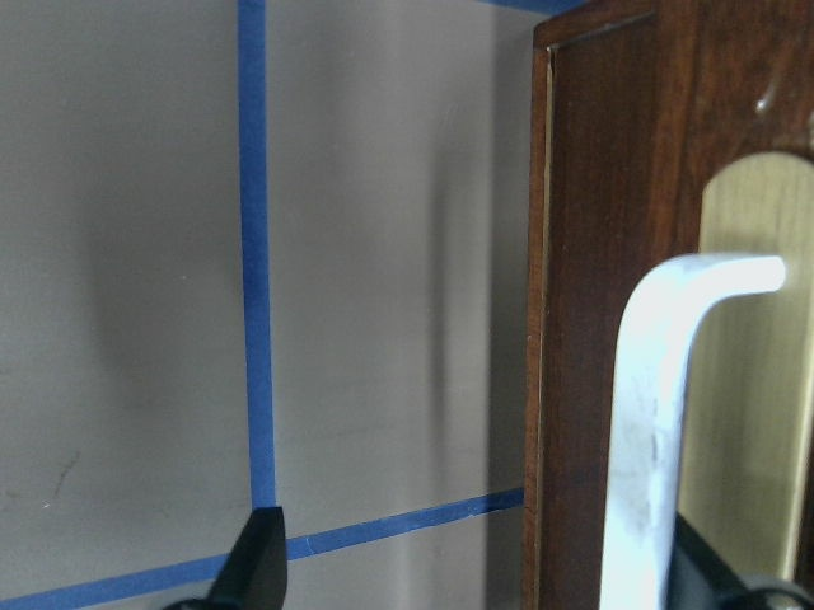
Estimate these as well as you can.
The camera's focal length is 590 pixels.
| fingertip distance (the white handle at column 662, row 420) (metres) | 0.064 |
